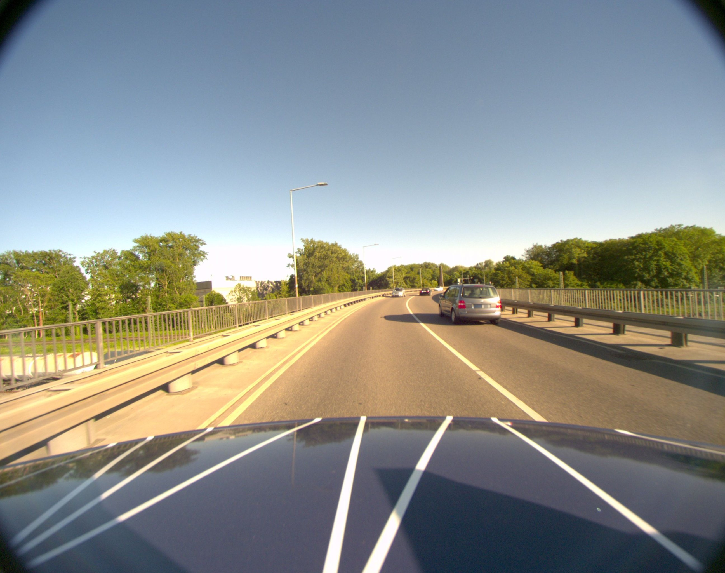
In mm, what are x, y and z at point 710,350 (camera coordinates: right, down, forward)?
(7237, 1268, 5324)

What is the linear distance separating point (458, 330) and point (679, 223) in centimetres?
11888

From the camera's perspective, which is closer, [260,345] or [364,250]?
[260,345]

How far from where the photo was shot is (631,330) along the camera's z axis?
6099 mm

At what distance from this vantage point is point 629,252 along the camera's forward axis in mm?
76051

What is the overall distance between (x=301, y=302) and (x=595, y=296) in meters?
15.6

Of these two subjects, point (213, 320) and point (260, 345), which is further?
point (213, 320)

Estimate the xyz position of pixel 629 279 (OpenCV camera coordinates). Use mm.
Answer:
(78475, -2920, 75242)

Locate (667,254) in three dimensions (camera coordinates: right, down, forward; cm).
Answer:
(8788, -1007, 7361)

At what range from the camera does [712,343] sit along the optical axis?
4572 millimetres

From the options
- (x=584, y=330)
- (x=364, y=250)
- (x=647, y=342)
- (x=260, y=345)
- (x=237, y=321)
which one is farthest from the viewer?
(x=364, y=250)

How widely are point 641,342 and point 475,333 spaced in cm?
386

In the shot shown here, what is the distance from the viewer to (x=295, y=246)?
1773cm

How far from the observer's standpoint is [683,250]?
72792mm

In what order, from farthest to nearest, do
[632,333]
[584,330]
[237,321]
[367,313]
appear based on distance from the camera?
[367,313] > [237,321] > [584,330] > [632,333]

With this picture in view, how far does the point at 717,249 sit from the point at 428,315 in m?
118

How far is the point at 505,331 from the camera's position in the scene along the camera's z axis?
29.1ft

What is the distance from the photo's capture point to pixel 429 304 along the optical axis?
71.3ft

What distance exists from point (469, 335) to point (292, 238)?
1341 centimetres

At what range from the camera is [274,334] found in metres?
6.44

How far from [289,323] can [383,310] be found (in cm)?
1062

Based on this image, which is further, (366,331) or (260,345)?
(366,331)

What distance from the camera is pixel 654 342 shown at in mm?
6113
